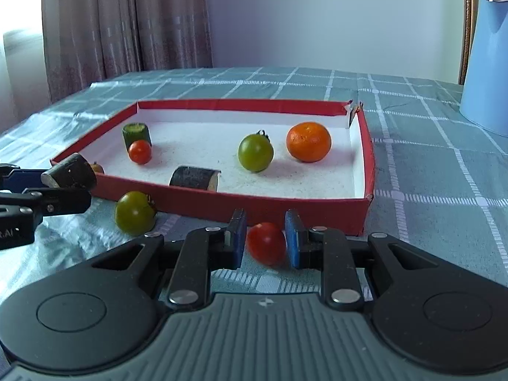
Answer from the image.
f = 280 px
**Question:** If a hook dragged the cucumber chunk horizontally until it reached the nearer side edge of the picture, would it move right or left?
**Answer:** left

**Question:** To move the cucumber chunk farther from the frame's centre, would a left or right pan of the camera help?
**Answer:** right

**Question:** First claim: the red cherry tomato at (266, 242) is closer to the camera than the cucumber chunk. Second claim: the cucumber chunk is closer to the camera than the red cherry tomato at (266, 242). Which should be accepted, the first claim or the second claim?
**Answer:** the first claim

